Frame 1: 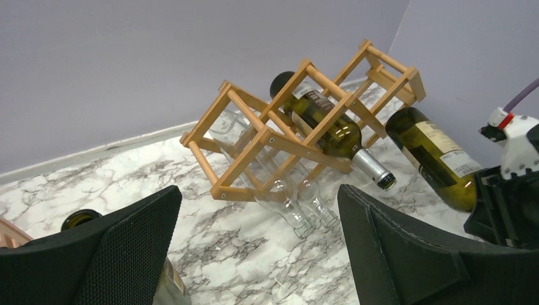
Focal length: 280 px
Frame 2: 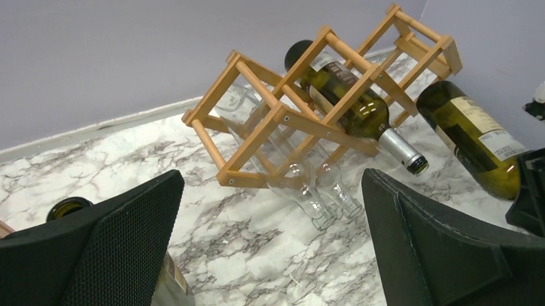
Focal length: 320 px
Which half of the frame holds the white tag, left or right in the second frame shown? right
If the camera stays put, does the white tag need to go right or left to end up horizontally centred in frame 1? left
